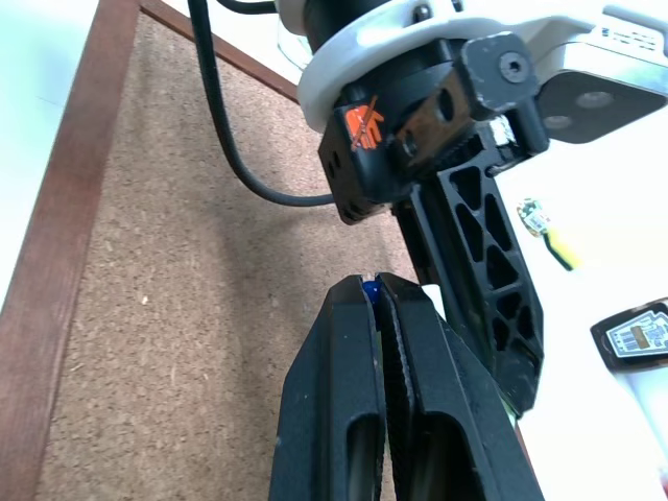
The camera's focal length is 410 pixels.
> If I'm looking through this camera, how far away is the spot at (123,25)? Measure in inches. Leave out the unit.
7.9
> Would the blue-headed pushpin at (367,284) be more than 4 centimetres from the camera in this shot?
Yep.
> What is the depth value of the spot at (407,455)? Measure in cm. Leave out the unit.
6.3
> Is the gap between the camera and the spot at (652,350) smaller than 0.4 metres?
Nope.
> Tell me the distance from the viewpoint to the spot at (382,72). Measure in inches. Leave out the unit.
4.3
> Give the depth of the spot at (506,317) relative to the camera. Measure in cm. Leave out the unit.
11.3
